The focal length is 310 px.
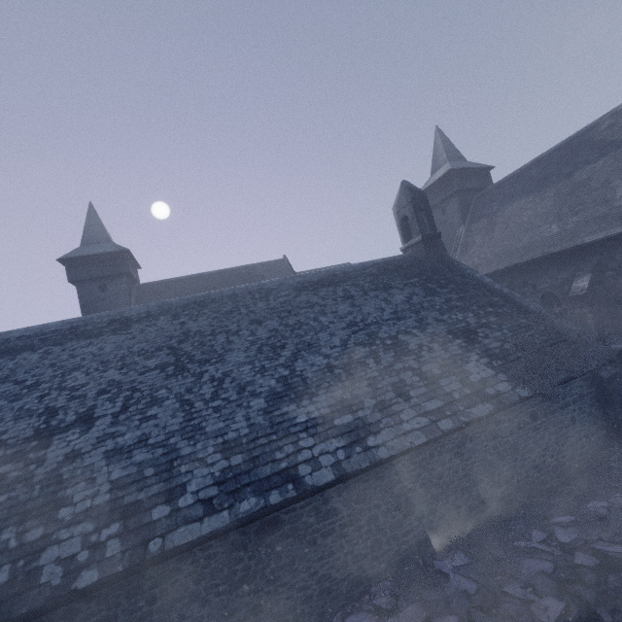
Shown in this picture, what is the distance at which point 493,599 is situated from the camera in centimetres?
601

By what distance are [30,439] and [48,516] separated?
241 centimetres

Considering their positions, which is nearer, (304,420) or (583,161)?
(304,420)

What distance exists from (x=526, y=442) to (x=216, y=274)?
905 inches

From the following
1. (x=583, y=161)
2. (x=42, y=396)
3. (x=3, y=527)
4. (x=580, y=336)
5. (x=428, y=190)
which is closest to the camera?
(x=3, y=527)

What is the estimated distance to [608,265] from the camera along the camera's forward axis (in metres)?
13.8

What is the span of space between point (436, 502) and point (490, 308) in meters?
8.15

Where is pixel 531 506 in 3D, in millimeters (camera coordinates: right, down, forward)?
(6050, 5382, 8547)

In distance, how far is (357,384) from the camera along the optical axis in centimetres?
957

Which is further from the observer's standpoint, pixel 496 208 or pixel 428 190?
pixel 428 190

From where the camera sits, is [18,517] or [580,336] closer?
[18,517]

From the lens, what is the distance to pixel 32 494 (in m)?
6.88

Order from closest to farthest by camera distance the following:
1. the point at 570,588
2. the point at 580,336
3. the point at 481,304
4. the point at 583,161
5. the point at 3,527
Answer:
the point at 570,588 < the point at 3,527 < the point at 580,336 < the point at 481,304 < the point at 583,161

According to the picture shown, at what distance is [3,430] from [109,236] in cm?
1901

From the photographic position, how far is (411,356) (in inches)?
417

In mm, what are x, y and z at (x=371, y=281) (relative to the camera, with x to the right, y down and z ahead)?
(2829, -1381, 14484)

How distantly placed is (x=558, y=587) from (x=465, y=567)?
186cm

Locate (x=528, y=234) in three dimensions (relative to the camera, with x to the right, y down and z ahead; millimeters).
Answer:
(12212, -4289, 17484)

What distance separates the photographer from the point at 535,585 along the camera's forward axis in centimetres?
610

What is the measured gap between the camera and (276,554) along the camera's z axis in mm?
6848

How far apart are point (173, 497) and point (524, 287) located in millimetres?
19225

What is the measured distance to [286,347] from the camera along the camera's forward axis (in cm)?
1077

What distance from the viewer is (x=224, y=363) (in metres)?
10.1
